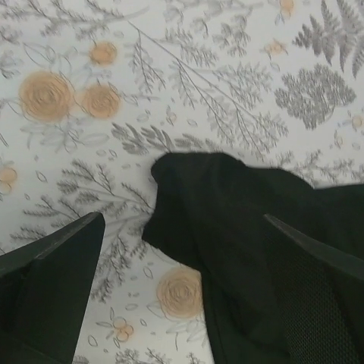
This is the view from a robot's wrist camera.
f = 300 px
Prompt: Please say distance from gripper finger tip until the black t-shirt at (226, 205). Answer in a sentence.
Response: The distance separating the black t-shirt at (226, 205) from the fingertips is 3.0 in.

